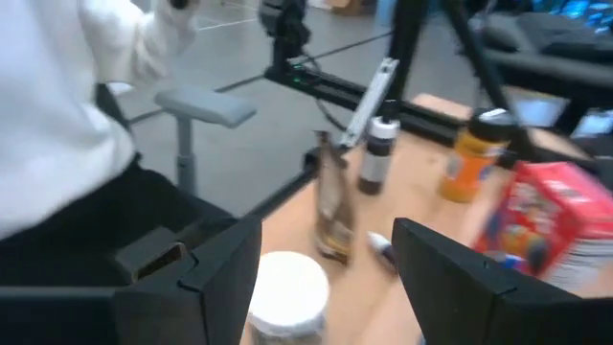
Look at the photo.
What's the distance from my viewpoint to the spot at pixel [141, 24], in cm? The spot at pixel [141, 24] sits about 44.4 cm away.
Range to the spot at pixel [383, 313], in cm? Maybe 26.9 cm.
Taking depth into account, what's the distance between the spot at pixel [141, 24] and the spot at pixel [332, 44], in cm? Around 354.8 cm.
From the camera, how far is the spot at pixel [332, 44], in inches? It's 145.0 in away.
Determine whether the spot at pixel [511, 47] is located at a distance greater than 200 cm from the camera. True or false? false
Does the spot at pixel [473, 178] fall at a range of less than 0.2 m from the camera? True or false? false
